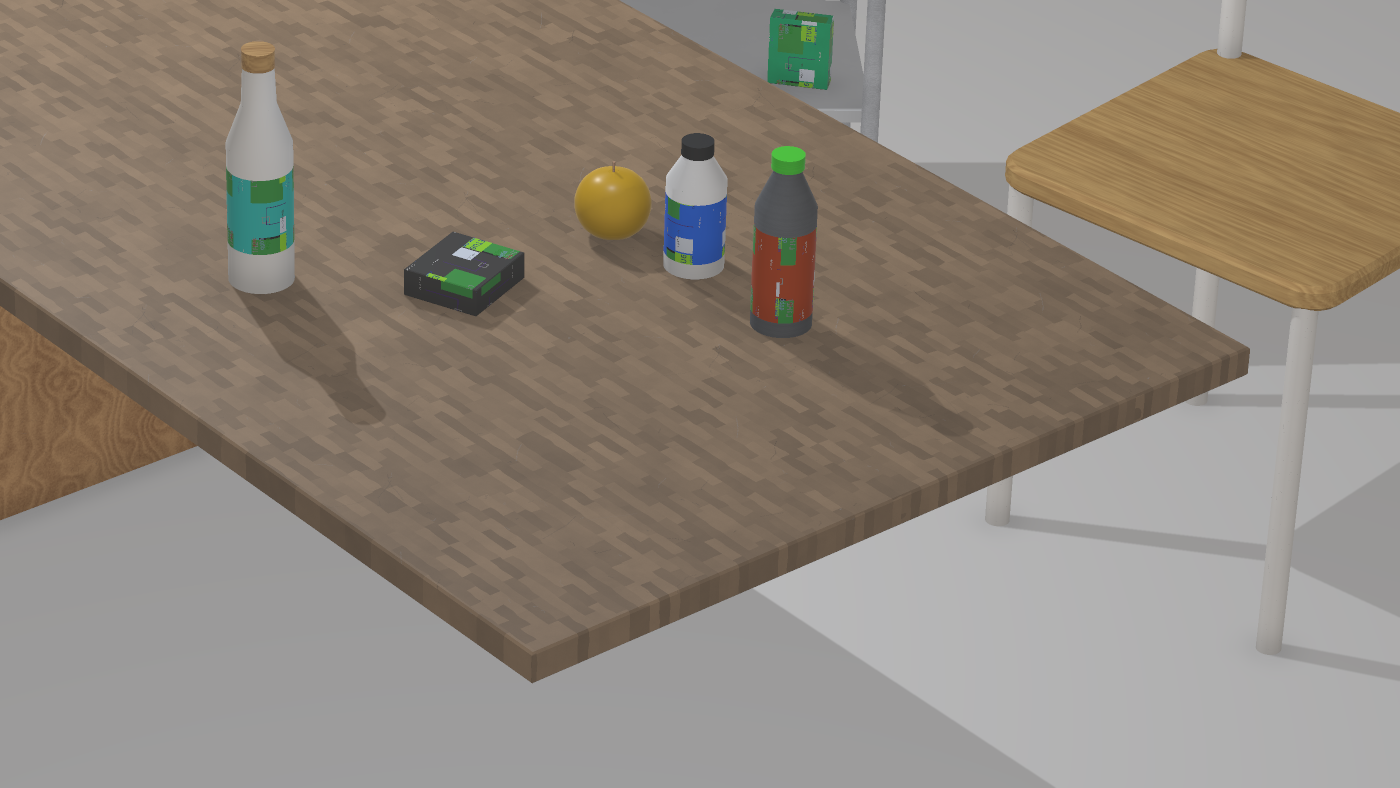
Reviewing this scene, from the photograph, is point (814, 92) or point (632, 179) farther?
point (814, 92)

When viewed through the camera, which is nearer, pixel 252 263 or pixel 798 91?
pixel 252 263

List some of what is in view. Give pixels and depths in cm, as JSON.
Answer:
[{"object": "box", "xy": [464, 273], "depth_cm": 433.6}]

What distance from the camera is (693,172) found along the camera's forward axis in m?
4.35

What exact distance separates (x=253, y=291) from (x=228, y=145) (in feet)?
0.46

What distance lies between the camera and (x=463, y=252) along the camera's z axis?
14.338 feet

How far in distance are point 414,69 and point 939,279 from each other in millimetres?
639

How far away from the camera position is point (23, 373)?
5.37 meters

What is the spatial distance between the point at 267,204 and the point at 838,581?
4.143 feet

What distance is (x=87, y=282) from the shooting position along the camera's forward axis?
14.292 feet

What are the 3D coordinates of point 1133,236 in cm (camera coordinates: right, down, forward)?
(46.5, -16.9, 517.6)

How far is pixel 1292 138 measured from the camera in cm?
534.1

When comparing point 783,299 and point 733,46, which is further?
point 733,46

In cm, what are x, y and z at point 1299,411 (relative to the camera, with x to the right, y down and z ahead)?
(63.6, 1.9, 512.4)

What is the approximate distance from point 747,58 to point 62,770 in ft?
4.21

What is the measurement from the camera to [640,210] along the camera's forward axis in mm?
4427

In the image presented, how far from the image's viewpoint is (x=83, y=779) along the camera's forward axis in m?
5.00

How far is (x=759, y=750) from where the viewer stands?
16.695 feet
